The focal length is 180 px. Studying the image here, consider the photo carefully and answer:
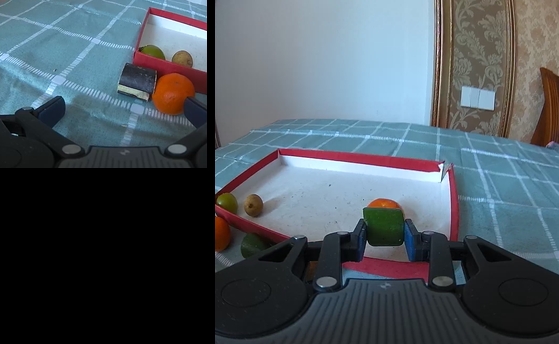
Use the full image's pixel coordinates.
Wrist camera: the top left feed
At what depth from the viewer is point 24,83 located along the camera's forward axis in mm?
182

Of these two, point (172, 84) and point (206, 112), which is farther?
point (172, 84)

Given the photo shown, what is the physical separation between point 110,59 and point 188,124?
127mm

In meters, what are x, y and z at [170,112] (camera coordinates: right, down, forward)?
(0.063, 0.028, 0.163)

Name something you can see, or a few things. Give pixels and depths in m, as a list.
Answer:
- checked teal cloth [33,36]: 0.254 m
- large orange [173,96]: 0.155 m

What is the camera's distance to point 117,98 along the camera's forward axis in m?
0.18

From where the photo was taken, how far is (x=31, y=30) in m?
0.27

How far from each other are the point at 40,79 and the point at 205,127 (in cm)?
16.5

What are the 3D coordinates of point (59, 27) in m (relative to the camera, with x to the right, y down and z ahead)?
(-0.074, -0.092, 0.284)

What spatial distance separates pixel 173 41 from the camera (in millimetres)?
288

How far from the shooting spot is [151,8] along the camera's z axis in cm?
31.6

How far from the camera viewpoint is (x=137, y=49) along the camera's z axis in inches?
7.67

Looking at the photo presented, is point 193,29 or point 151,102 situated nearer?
point 151,102

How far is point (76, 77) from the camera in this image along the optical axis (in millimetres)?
200

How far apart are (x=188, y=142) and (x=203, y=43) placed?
29.0cm

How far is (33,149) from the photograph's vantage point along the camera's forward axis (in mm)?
63

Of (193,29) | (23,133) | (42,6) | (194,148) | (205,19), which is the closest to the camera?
(194,148)

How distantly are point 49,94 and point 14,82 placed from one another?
45 millimetres
